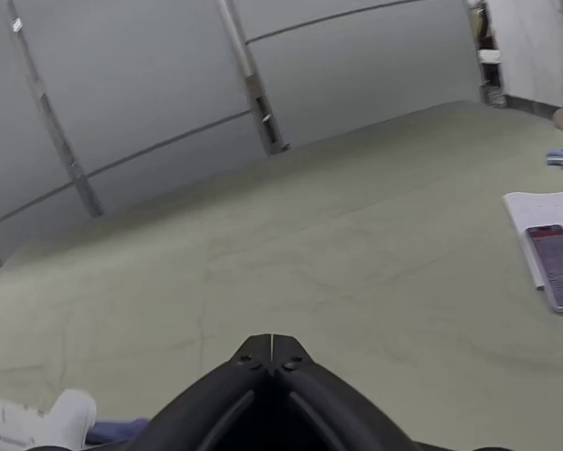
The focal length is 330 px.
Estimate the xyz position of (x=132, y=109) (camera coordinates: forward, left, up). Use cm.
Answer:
(138.4, 70.6, 54.3)

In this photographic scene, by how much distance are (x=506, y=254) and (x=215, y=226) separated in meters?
0.61

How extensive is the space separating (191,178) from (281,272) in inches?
45.53

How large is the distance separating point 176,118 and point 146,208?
553mm

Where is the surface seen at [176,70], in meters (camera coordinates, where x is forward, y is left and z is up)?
(1.327, 0.474, 0.700)

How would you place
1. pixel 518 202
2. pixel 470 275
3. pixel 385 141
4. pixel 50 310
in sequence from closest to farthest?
pixel 470 275
pixel 518 202
pixel 50 310
pixel 385 141

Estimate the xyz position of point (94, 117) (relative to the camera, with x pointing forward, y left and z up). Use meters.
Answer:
(1.377, 0.912, 0.518)

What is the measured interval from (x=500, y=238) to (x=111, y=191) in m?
1.67

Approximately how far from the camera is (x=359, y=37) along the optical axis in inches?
52.22

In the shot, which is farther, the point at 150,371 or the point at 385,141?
the point at 385,141

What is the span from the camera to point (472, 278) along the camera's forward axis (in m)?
0.40

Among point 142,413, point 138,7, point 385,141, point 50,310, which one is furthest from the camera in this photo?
point 138,7

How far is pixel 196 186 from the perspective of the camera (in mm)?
1110

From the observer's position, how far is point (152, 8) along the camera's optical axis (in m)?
1.18

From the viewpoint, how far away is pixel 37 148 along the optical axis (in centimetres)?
139.3

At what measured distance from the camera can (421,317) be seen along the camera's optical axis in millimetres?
380

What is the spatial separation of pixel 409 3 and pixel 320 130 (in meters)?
0.78

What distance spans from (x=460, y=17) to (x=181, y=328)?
182.0 cm

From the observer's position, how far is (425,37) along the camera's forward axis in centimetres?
134.1

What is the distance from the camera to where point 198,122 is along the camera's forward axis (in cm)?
145.0

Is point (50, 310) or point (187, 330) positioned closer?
point (187, 330)

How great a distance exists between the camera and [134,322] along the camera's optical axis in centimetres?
53.7

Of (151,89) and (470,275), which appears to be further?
(151,89)
